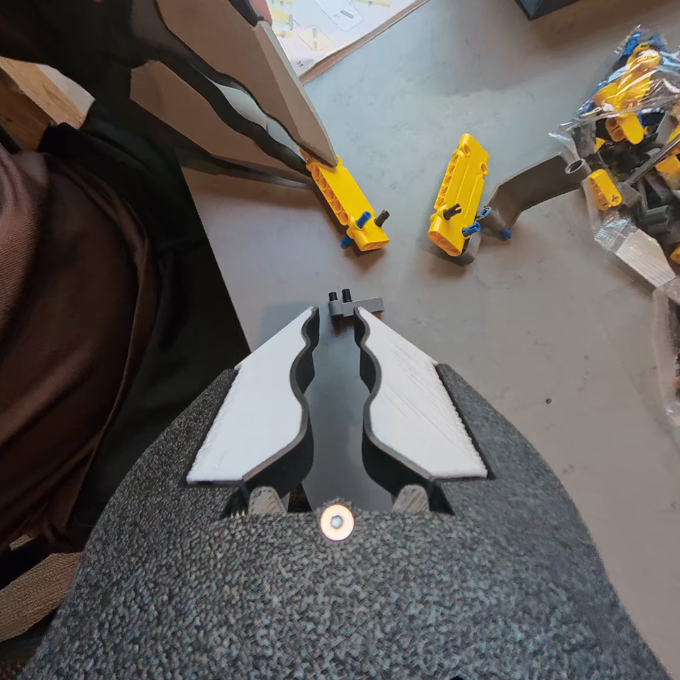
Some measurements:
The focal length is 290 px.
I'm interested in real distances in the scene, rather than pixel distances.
Measured point to point, point (446, 404) and point (341, 119) are 0.20 meters apart.
In this image, the depth of point (420, 266) is roughly 0.17 meters.
Of point (299, 429) and point (532, 351), the one in front from the camera's view is point (299, 429).
The distance separating point (532, 351) and point (648, 197) is roughly 0.12 meters.
Along the camera's viewing axis, point (263, 443) is 0.07 meters out.
